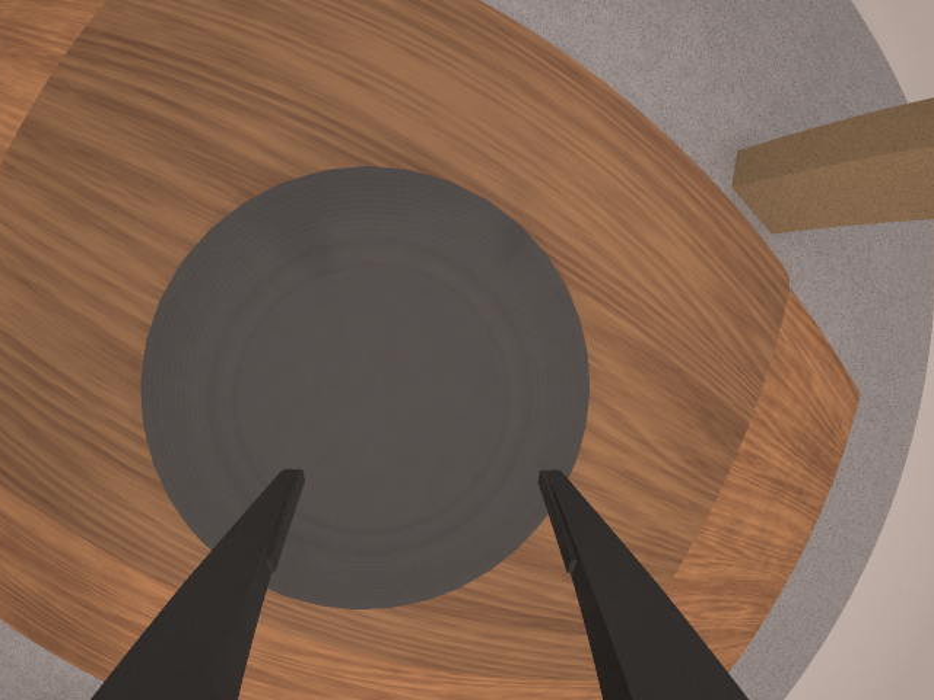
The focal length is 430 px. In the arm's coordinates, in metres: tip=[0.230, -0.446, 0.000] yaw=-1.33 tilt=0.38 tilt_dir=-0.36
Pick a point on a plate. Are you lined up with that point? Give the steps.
Plate: at (368, 382)
Spot straight below the gripper: (383, 411)
Error right in the image ≈ -0.008 m
Error up in the image ≈ 0.016 m
Image right, in the arm's axes = (cos(yaw), sin(yaw)) = (cos(-1.33), sin(-1.33)) = (0.238, -0.971)
Image up, in the arm's axes = (-sin(yaw), cos(yaw)) = (0.971, 0.238)
Move = error right · image right + error up · image up = -0.008 · (0.238, -0.971) + 0.016 · (0.971, 0.238) = (0.014, 0.012) m
Target = tip + move = (0.230, -0.446) + (0.014, 0.012) = (0.244, -0.434) m
Length of the move = √(0.014² + 0.012²) = 0.018 m
Lined up (within 0.02 m)? 0.018 < 0.02, so yes
